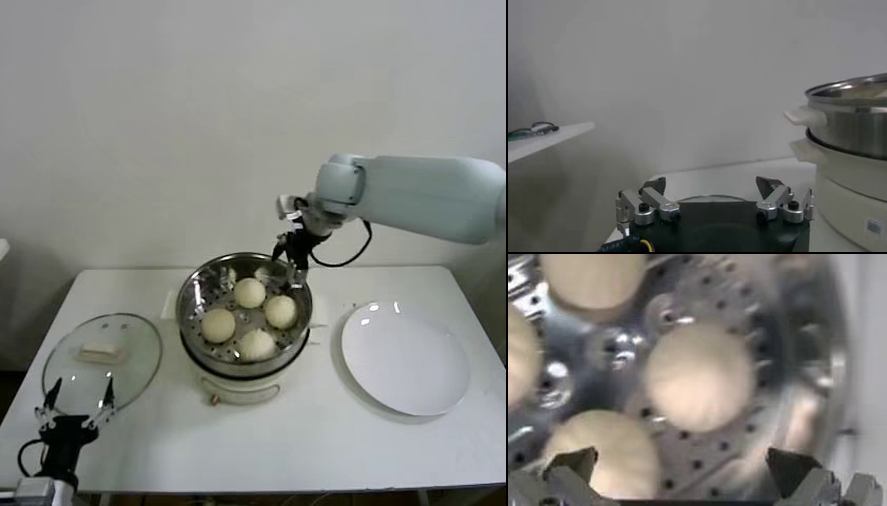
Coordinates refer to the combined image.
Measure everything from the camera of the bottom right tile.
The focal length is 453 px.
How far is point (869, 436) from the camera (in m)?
0.51
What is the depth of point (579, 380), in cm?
32.1
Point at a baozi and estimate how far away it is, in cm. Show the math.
Location: (698, 374)
Endpoints: (653, 350), (746, 405)
Size in the image = √((746 − 653)² + (405 − 350)²) = 108 px
Physical size ≈ 7.3 cm
Distance from the camera = focal length × physical size ÷ size in the image = 453 × 7.3 ÷ 108 = 30.6 cm
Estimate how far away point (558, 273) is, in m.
0.30
